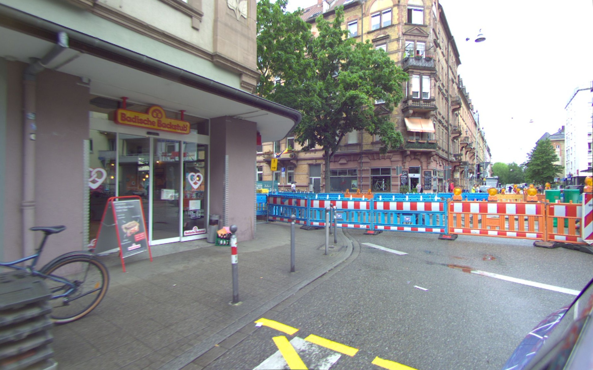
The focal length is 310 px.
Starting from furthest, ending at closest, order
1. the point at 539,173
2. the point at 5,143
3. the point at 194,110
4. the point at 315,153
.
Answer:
the point at 539,173 → the point at 315,153 → the point at 194,110 → the point at 5,143

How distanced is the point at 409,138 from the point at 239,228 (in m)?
22.1

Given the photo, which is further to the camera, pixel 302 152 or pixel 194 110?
pixel 302 152

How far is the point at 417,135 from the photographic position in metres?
28.1

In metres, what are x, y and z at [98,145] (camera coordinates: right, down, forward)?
(-9.94, -1.77, 15.76)

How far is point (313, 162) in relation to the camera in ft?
107

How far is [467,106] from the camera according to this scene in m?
53.1

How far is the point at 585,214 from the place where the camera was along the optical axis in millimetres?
6995

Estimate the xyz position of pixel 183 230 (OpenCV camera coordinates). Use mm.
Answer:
(-2739, 1195, 7731)

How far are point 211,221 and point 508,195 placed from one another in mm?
20968

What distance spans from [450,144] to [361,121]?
1802cm

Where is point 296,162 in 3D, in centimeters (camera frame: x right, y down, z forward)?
(43, -199, 3355)

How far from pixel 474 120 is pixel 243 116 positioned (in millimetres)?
67978

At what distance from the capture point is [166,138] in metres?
6.75

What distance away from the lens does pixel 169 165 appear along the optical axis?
12.2m

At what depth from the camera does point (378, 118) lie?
23.8m

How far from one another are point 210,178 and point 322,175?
24788 millimetres

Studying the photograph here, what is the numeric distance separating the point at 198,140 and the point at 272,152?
28.5 meters

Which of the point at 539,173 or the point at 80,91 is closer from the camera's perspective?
the point at 80,91

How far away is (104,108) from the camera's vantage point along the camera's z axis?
369 inches

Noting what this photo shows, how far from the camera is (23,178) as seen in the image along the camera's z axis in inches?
164

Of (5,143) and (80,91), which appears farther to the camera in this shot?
(80,91)

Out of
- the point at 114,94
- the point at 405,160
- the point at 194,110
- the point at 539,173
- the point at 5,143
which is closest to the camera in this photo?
the point at 5,143
